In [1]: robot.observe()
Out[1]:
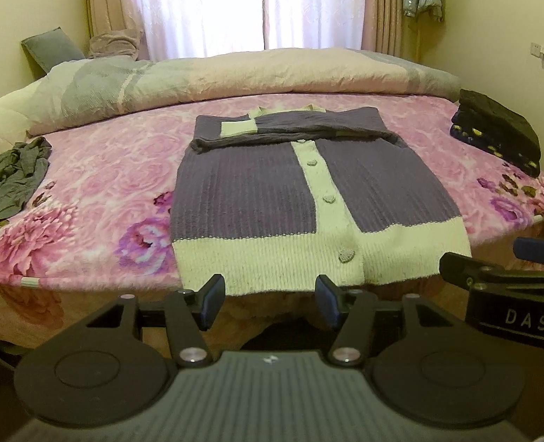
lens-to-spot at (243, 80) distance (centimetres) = 79
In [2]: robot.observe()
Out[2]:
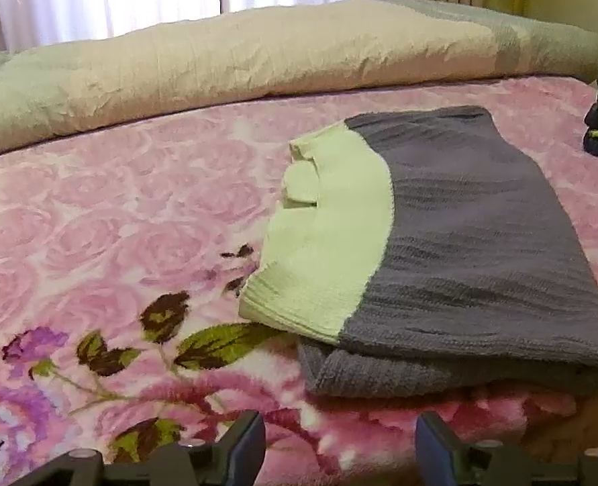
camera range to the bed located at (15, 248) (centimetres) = 50
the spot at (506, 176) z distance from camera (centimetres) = 46
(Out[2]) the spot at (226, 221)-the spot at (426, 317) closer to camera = spot at (426, 317)
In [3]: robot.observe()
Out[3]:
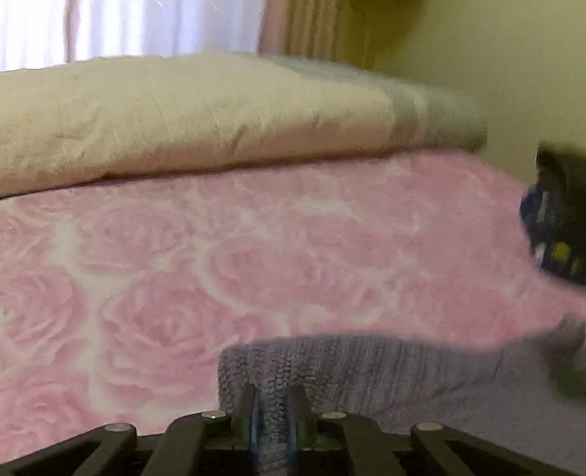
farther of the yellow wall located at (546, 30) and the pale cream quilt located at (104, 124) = yellow wall
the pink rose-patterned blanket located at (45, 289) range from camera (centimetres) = 32
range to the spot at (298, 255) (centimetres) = 42
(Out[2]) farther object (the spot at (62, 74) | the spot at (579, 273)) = spot at (62, 74)
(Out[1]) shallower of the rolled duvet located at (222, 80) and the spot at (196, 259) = spot at (196, 259)
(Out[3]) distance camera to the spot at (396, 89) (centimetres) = 81
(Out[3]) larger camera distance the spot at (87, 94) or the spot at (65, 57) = spot at (65, 57)
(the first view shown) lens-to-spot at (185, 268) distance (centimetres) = 28
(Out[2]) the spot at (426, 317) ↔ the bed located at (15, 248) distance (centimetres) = 45
